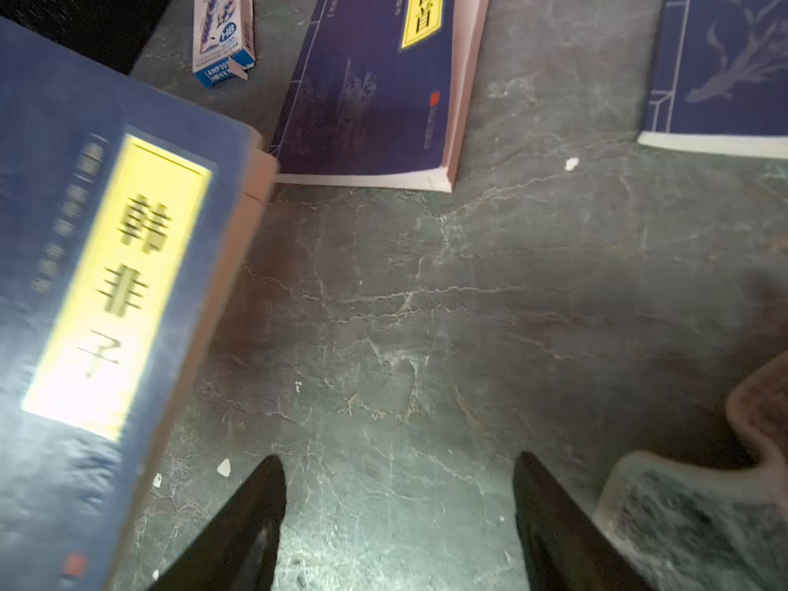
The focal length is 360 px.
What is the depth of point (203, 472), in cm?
20.4
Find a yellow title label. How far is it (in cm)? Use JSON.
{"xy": [93, 361], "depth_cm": 11.7}
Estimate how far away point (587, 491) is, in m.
0.15
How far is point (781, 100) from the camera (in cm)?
14.8
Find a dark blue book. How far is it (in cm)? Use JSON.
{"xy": [782, 60], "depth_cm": 15.2}
